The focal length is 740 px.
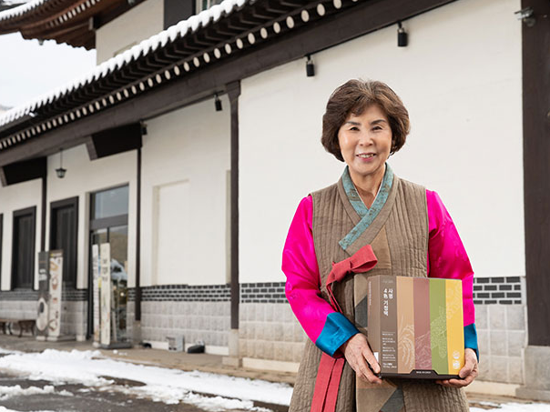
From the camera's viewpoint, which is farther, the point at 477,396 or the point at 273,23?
the point at 273,23

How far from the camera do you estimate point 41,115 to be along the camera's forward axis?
12.7 meters

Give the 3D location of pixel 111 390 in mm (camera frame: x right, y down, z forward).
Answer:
(-1690, 1911, 7718)

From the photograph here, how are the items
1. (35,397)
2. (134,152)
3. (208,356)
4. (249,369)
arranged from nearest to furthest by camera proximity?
(35,397) → (249,369) → (208,356) → (134,152)

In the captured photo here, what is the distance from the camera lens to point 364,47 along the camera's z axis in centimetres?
766

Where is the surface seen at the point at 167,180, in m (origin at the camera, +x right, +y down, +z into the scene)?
(-1.75, -0.41, 12.07)

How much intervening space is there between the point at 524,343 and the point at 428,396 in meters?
4.42

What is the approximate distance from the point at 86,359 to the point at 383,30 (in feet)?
21.1

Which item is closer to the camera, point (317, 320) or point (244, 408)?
point (317, 320)

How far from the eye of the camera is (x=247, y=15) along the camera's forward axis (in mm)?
8026

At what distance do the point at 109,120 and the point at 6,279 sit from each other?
24.8 ft

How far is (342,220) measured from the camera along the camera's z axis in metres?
2.07

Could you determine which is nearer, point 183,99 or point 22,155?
point 183,99

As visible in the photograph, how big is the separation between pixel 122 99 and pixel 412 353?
9899 mm

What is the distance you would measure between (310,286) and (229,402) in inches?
190

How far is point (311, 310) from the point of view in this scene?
2.01 m

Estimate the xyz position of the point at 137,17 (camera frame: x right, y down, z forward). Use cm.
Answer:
(-258, -355, 1397)

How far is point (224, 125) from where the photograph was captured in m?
10.9

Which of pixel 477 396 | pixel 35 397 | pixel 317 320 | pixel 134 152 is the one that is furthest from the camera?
pixel 134 152

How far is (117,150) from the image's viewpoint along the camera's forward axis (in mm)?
12644

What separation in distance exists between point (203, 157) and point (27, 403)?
5220 mm

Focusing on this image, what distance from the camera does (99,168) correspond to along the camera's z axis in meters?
14.1

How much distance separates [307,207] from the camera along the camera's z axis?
7.06 feet
